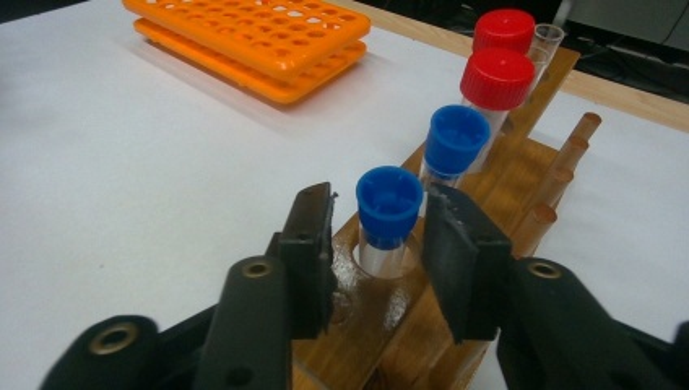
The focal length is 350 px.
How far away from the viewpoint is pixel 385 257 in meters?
0.086

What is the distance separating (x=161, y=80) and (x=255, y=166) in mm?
164

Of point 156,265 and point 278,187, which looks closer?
point 156,265

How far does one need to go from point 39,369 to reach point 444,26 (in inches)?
81.83

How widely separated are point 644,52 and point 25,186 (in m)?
2.239

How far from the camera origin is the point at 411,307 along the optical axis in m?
0.091

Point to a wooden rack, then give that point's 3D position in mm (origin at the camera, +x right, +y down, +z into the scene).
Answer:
[381,317], at (10, 32, 92)

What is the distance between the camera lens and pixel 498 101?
11.0 cm

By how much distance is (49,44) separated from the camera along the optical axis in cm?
38.7

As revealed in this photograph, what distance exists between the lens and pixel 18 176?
10.03 inches

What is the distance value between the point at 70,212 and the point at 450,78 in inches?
13.40

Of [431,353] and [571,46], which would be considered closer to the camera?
[431,353]

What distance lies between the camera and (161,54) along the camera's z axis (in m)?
0.377

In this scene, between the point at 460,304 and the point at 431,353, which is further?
the point at 431,353

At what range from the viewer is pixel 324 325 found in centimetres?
8.1

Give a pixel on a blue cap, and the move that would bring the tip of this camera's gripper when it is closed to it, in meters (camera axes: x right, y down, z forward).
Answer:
(389, 205), offset (0.001, -0.006, -0.033)

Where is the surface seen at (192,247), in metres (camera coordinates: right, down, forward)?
(-0.093, 0.032, 0.218)

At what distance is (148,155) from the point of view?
272 mm

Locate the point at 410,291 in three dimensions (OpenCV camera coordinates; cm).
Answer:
(1.8, 2.5, 9.3)
